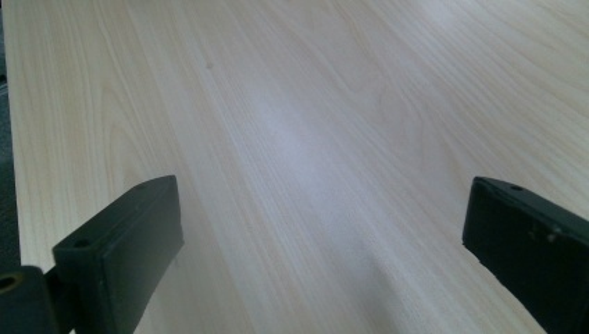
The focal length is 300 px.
Point column 327, row 189 has a depth from the camera of 0.180 metres.
Point column 579, row 194 lies at roughly 0.167 metres from the camera.
Point column 528, row 116 sits 0.192 metres from the camera.
Point column 367, row 116 appears at a camera distance of 0.201 metres.
